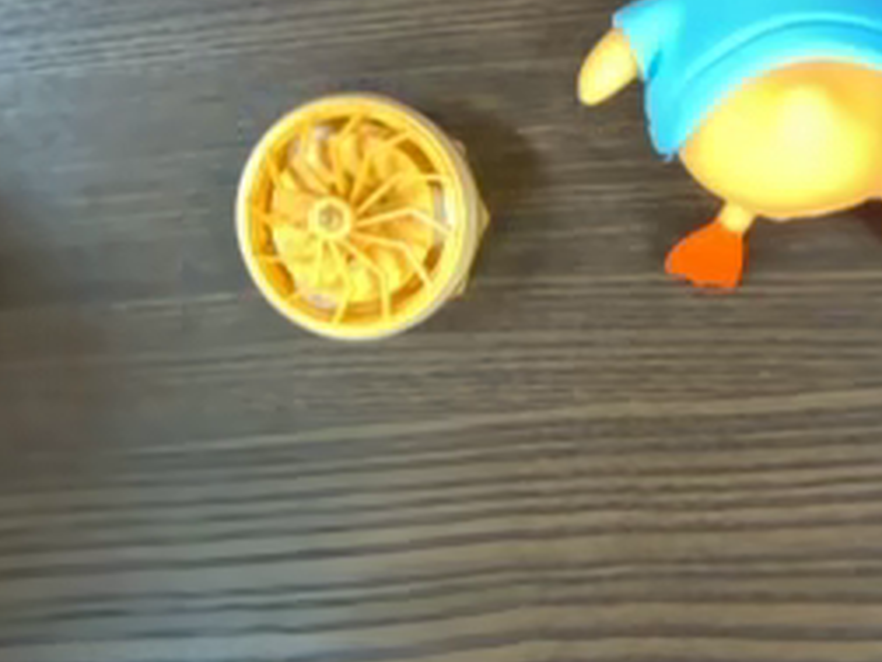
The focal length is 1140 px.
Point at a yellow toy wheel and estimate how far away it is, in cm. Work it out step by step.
Pixel: (358, 194)
Opposite edges: (239, 217), (484, 217)
Span in the image = 484 - 239 = 245 px
Physical span: about 5.2 cm
Distance from the camera = focal length * physical span / span in the image = 1140 * 5.2 / 245 = 24.2 cm
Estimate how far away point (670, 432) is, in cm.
25.7
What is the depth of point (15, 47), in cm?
27.0
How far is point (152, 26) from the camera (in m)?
0.263
